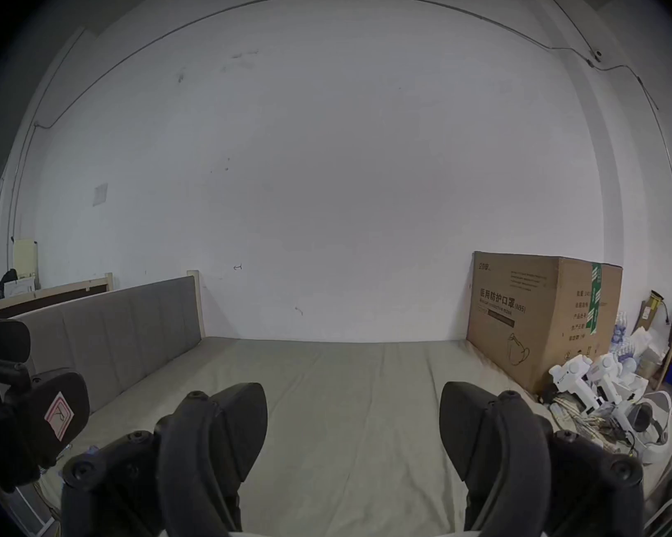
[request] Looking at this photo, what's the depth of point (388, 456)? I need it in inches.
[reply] Its depth is about 16.3 in.
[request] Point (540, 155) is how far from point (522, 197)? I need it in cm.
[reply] About 38.2 cm apart.
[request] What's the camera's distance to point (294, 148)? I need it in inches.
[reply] It's roughly 44.5 in from the lens.
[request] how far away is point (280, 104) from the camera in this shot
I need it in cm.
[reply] I'd say 111.5 cm.
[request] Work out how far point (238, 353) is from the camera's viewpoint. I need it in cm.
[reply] Point (238, 353) sits about 100.6 cm away.
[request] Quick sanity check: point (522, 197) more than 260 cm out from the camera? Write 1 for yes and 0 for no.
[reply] 0
